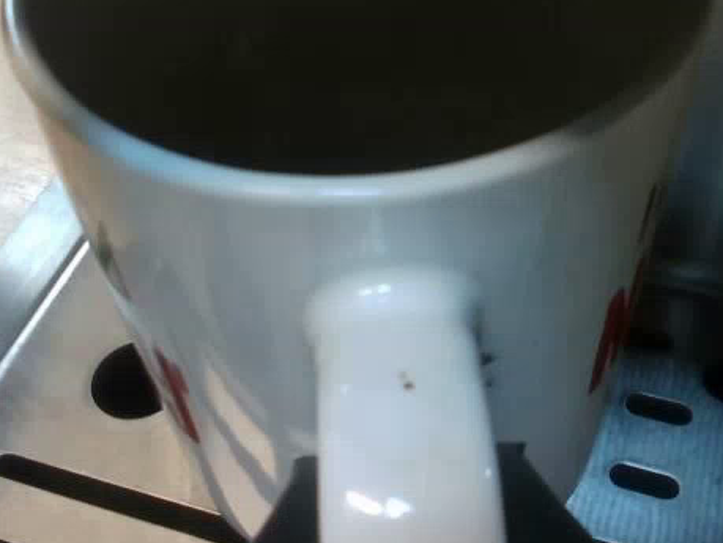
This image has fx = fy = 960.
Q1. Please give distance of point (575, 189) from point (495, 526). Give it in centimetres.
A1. approximately 3.6 cm

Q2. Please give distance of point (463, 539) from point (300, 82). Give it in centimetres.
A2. approximately 9.8 cm

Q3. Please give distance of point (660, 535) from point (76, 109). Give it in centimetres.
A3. approximately 12.1 cm

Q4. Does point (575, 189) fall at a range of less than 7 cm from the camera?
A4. no

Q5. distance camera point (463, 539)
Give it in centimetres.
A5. approximately 8.0 cm

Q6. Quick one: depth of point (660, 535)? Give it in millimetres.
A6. approximately 166 mm

